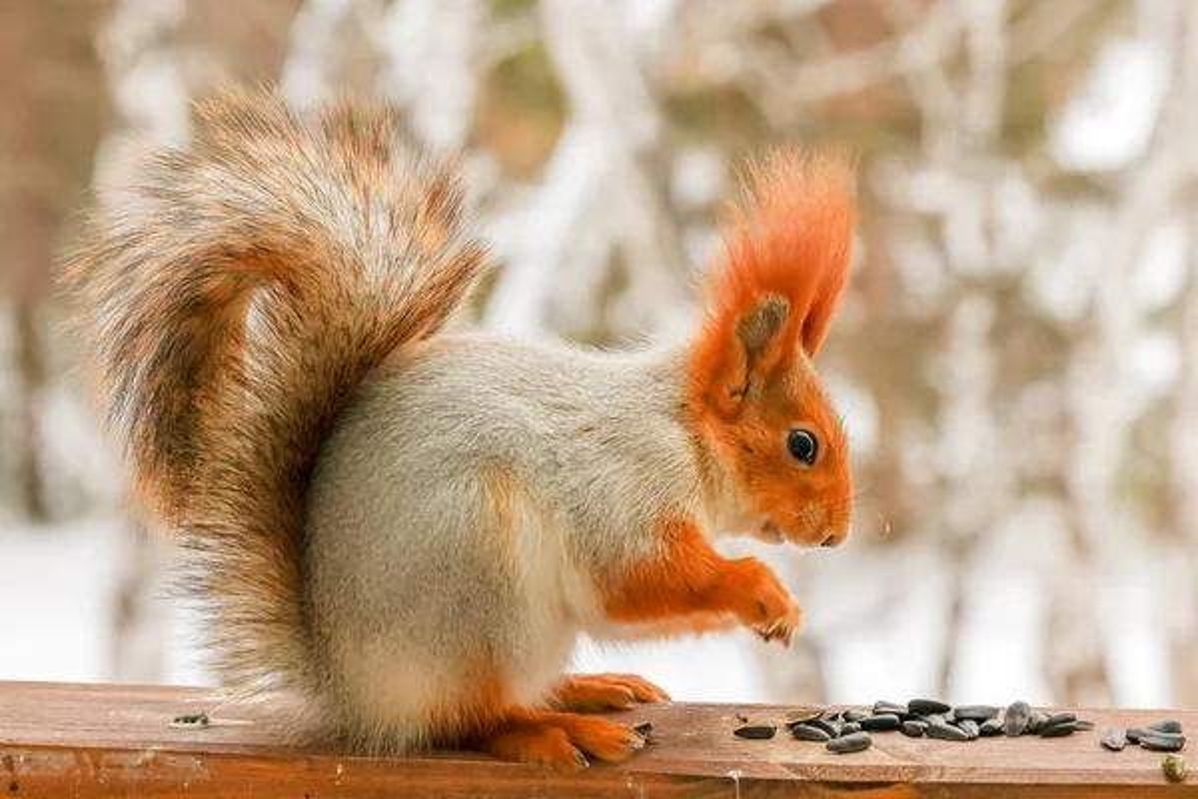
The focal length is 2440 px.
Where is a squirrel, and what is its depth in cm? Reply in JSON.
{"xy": [440, 434], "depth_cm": 62.3}
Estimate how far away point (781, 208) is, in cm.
63.8
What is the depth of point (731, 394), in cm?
65.6
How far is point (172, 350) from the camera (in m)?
0.646
